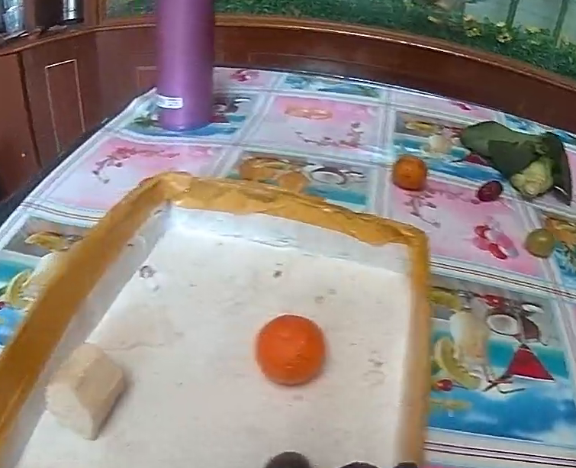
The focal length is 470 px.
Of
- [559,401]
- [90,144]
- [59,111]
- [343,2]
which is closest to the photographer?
[559,401]

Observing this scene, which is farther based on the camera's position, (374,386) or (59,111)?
(59,111)

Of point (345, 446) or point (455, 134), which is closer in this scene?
point (345, 446)

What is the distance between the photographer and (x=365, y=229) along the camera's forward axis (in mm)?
301

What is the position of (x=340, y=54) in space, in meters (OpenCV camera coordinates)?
(0.131, -0.507, 1.238)

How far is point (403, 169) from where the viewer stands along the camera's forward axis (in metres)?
0.405

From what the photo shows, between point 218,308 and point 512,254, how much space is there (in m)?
0.234

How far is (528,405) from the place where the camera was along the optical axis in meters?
0.228

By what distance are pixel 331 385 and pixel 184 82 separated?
36.5 cm

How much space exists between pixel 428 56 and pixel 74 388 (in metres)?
1.238

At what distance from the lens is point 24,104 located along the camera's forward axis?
127.6 cm

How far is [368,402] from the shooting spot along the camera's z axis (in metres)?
0.224

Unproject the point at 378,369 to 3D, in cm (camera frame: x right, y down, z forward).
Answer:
(4.9, 7.3, 24.2)

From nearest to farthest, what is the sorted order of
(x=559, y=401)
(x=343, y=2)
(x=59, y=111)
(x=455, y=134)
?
(x=559, y=401) < (x=455, y=134) < (x=343, y=2) < (x=59, y=111)

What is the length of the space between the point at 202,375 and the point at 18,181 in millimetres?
1519

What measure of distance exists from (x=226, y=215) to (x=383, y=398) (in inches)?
6.33

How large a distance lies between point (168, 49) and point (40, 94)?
1.100m

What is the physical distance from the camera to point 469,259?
334mm

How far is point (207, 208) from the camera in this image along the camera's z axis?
0.315 meters

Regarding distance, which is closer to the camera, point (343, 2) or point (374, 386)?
point (374, 386)

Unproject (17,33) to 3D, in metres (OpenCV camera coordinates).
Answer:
(-0.884, -0.721, 1.271)

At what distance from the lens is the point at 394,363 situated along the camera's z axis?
0.246 metres

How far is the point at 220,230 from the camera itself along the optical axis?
0.324m
